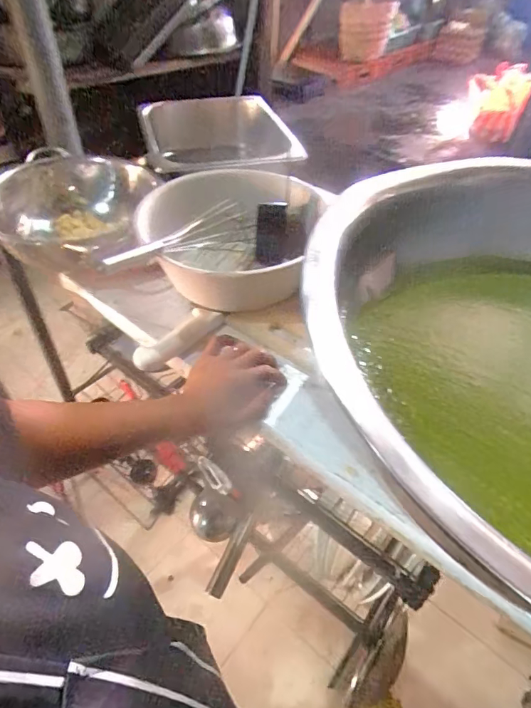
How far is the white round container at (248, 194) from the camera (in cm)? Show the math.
Edge pixels: (134, 213), (323, 213)
True size ≈ 30.5 cm
Apparent size = 323 − 134 = 189 px
Focal length ≈ 450 px
Distance from the camera = focal length × true size ÷ apparent size = 450 × 30.5 ÷ 189 = 72.6 cm
